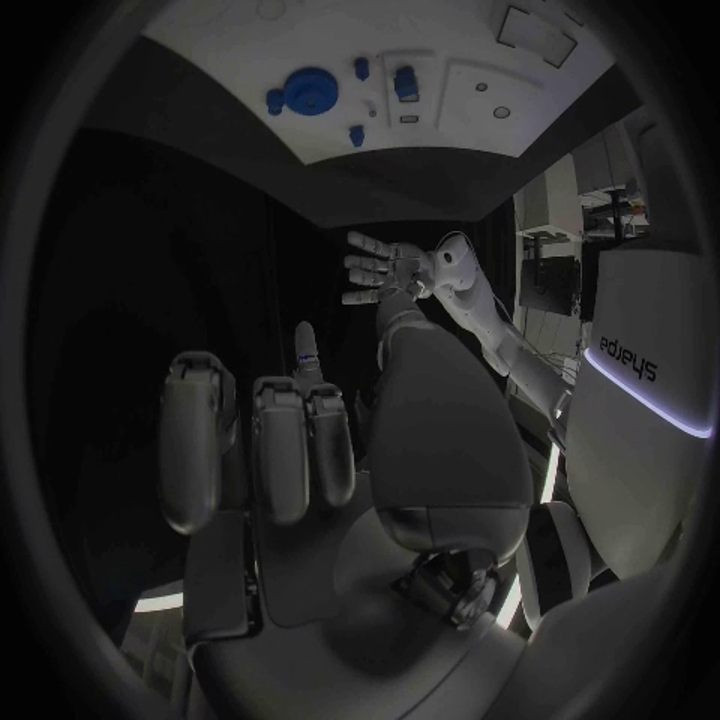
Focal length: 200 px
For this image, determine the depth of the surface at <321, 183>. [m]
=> about 0.377 meters
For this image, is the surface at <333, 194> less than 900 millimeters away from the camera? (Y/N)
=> Y
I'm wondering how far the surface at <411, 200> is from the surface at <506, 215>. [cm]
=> about 115.4 centimeters
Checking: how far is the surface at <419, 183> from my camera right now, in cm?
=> about 37.8 centimeters
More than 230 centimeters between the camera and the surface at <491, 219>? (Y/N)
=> N
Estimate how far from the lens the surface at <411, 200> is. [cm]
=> about 47.1 centimeters
